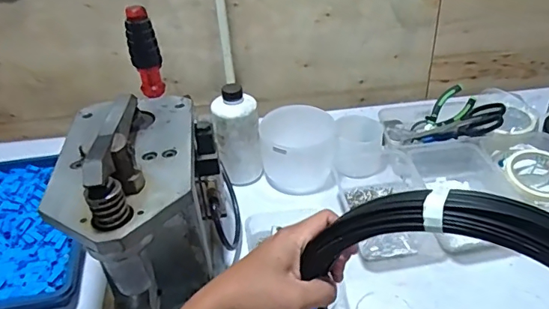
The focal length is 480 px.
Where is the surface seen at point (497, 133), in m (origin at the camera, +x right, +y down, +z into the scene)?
(0.368, -0.034, 0.762)

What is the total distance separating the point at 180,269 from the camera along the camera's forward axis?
571mm

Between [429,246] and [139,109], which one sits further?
[429,246]

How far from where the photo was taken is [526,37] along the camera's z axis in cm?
107.7

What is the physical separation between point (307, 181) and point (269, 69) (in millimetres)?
367

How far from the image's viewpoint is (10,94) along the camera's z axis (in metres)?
1.016

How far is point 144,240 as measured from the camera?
42.7cm

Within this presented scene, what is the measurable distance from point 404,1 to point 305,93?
286mm

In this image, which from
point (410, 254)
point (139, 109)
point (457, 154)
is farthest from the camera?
point (457, 154)

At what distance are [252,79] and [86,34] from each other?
332 millimetres

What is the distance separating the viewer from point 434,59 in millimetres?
1083

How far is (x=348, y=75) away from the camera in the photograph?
108.1 centimetres

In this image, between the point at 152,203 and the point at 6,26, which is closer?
the point at 152,203

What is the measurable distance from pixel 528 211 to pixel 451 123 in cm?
49.0

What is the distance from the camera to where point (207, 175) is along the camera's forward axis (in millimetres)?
619

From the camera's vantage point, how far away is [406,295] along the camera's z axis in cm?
60.2

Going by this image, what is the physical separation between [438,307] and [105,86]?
2.511 ft

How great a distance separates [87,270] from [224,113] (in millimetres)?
291

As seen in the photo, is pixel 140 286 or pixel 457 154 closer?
pixel 140 286

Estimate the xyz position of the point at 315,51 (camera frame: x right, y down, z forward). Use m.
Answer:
(0.092, -0.221, 1.039)

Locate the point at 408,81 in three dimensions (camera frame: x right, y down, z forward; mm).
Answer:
(316, -170, 1106)

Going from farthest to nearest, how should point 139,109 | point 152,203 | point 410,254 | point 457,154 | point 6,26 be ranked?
point 6,26
point 457,154
point 410,254
point 139,109
point 152,203

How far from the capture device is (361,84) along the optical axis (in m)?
1.096
